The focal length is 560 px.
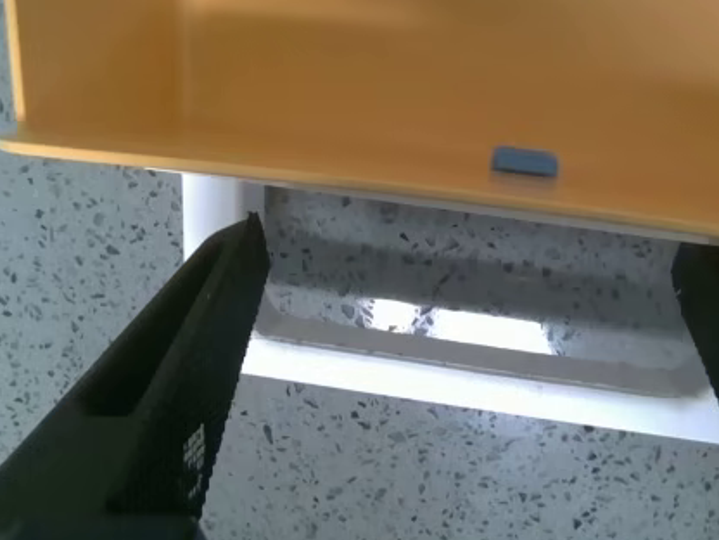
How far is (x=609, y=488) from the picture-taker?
0.182 metres

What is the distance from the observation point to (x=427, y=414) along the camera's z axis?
18.7 cm

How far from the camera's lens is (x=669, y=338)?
16.3cm

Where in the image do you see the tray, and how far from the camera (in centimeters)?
(465, 59), 14.1 centimeters

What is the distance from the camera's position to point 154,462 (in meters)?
0.078

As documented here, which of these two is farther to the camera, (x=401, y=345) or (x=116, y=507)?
(x=401, y=345)

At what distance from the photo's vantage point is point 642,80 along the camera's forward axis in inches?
5.28

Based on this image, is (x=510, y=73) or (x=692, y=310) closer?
(x=692, y=310)

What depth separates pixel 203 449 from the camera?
0.094m

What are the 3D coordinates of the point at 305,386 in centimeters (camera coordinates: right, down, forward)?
(-1.8, 3.9, 19.3)

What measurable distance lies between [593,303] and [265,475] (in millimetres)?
130

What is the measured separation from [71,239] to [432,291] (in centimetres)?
11.8

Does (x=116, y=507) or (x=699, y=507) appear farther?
(x=699, y=507)

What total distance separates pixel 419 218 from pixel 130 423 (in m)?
0.109

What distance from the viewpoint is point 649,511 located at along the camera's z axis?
0.182m

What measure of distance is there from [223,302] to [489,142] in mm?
80

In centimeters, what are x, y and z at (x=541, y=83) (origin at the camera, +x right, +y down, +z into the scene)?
(4.7, -4.8, 13.9)

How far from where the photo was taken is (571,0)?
0.442ft

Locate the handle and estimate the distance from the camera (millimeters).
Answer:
[465, 379], 169 millimeters
